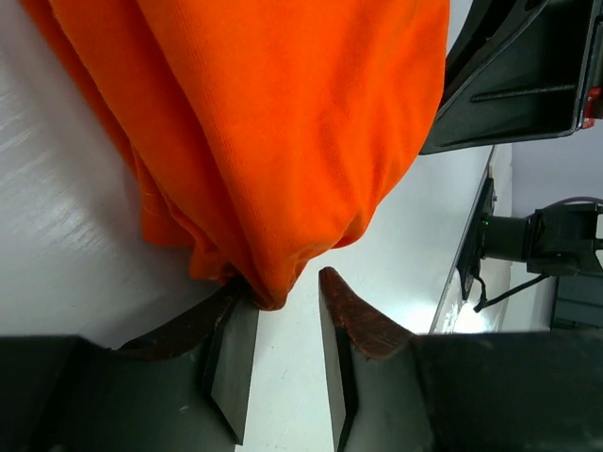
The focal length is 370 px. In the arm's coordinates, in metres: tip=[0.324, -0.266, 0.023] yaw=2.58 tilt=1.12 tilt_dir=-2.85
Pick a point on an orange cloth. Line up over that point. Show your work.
Orange cloth: pixel (265, 120)
Where the gripper would land: (263, 266)
Offset right in the picture ≈ -0.042 m
Offset up in the picture ≈ 0.052 m
Picture right, in the arm's axes = (cos(yaw), sin(yaw)) = (cos(2.58), sin(2.58)) = (-0.846, 0.533)
Picture up, in the arm's axes = (-sin(yaw), cos(yaw)) = (-0.533, -0.846)
Move = offset right × picture right + offset up × picture up = -0.042 × (-0.846, 0.533) + 0.052 × (-0.533, -0.846) = (0.008, -0.066) m
Goal = tip + move = (0.324, -0.266) + (0.008, -0.066) = (0.332, -0.332) m
Length of the move = √(0.008² + (-0.066)²) = 0.066 m
Lined up to begin with (within 0.02 m)? 0.066 ≥ 0.02, so no
